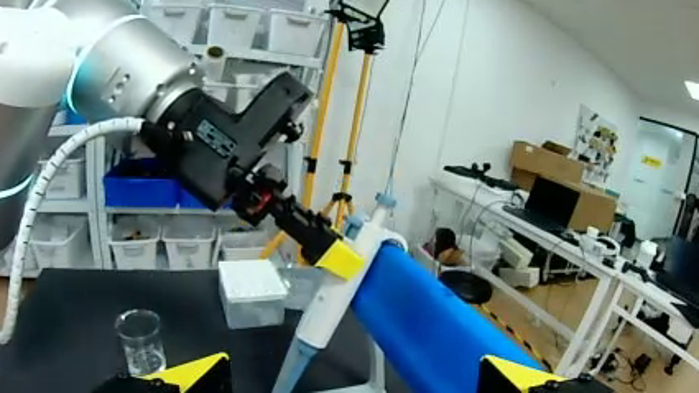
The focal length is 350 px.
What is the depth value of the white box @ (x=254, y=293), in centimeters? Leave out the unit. 54.6
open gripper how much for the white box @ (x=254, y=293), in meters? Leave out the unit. 0.110
